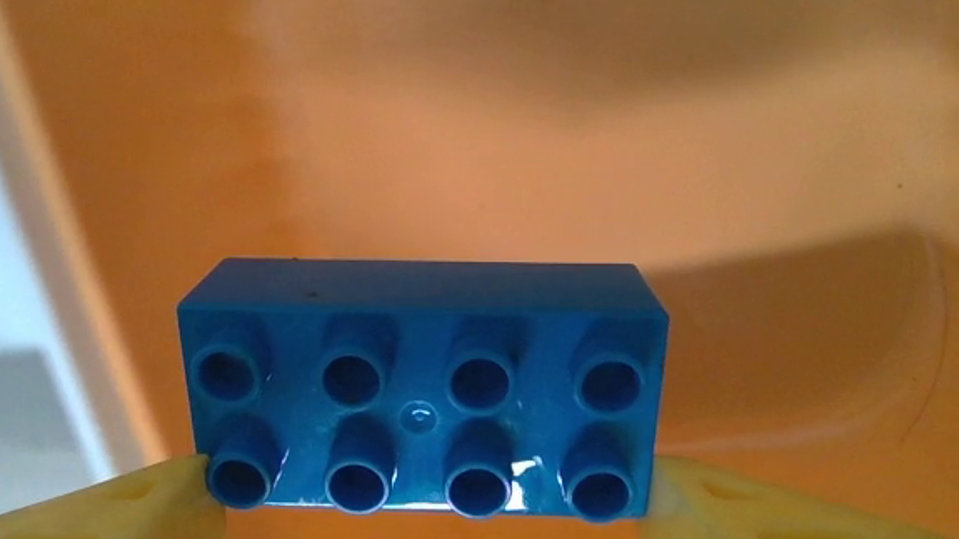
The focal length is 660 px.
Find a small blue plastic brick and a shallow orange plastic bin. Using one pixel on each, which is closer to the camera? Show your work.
Small blue plastic brick: pixel (361, 386), depth ≈ 8.6 cm
Shallow orange plastic bin: pixel (664, 52), depth ≈ 13.4 cm
Comparison: 8.6 < 13.4
Closer: small blue plastic brick
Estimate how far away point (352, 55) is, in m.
0.154
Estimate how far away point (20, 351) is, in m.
0.223
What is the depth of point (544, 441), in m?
0.087
